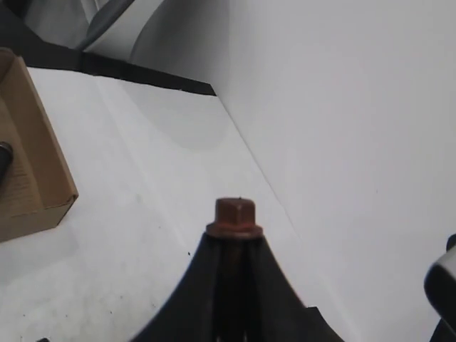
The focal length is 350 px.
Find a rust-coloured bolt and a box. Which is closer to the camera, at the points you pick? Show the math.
Rust-coloured bolt: pixel (235, 213), depth ≈ 10.2 cm
Box: pixel (38, 192), depth ≈ 29.1 cm
Comparison: 10.2 < 29.1
Closer: rust-coloured bolt
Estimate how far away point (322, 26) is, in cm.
55.3
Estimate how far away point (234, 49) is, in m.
0.65
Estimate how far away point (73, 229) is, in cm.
29.9
